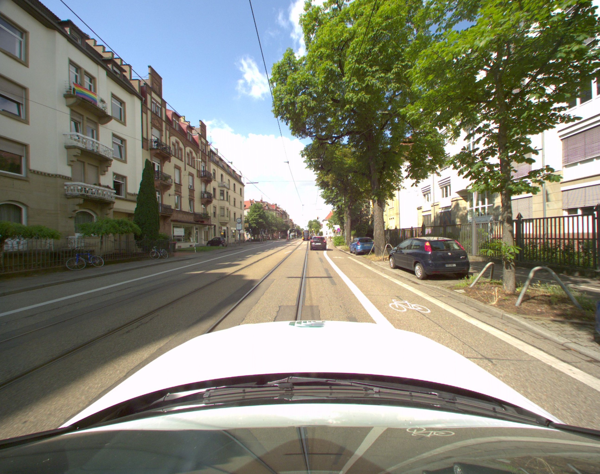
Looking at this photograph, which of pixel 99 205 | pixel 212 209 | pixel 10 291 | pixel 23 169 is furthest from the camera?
pixel 212 209

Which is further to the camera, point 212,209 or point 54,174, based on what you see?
point 212,209

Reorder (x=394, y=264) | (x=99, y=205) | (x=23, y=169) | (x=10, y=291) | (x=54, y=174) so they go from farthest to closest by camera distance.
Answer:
(x=99, y=205) > (x=54, y=174) > (x=23, y=169) > (x=394, y=264) > (x=10, y=291)

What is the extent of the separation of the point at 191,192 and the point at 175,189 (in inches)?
151

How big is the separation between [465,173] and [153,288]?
9407 mm

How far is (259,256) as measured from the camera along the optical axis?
1792cm

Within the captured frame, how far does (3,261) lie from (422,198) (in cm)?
3518

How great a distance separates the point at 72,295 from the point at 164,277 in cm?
279

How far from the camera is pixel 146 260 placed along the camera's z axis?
50.9 ft

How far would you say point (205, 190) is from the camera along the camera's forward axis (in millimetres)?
36251

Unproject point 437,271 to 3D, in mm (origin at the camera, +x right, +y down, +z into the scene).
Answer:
(4503, 1196, 7592)

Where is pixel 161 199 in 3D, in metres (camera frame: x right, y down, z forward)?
(-16.84, -4.21, 26.52)

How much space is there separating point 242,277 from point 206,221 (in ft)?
101

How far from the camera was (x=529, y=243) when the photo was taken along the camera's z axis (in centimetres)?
931

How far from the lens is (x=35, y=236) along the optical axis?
33.8 feet

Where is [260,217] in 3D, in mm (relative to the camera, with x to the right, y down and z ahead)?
(-15227, -6167, 78340)

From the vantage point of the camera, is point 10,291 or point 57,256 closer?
point 10,291

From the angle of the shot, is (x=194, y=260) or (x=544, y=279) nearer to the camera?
(x=544, y=279)

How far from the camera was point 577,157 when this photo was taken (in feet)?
40.2

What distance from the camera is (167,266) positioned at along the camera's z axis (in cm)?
1279

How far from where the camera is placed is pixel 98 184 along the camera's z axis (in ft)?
55.6

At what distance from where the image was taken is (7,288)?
7007 millimetres

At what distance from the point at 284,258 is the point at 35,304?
11.4 meters
